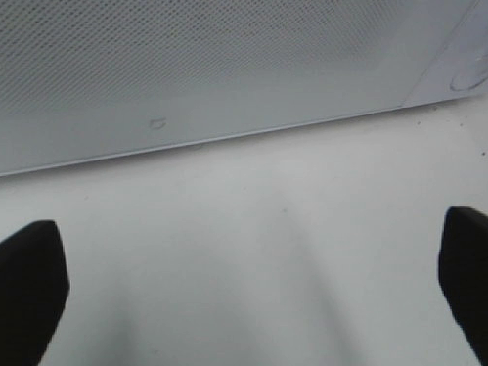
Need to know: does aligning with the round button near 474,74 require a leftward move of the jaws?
No.

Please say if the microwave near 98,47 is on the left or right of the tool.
Left.

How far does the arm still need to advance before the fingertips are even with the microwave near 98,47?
0.099 metres.

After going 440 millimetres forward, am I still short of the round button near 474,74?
No.

